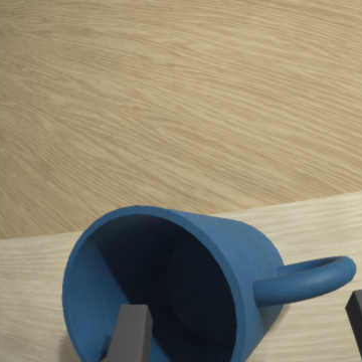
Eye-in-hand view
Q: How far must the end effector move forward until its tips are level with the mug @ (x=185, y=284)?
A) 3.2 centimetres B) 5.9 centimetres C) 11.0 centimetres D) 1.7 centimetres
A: B
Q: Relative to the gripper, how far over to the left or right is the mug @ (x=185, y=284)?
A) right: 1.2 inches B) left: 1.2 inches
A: B
